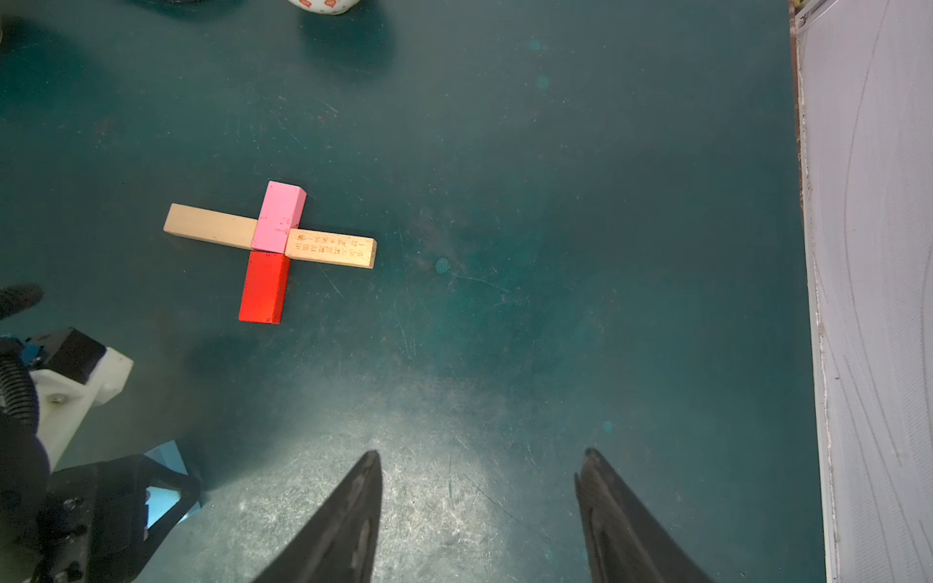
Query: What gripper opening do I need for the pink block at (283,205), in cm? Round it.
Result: 3 cm
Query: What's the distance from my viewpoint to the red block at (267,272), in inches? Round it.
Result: 12 in
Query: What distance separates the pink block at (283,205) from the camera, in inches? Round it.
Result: 12 in
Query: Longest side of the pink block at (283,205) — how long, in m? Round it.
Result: 0.06 m
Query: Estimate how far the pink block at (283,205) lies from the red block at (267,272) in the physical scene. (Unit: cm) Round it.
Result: 6 cm
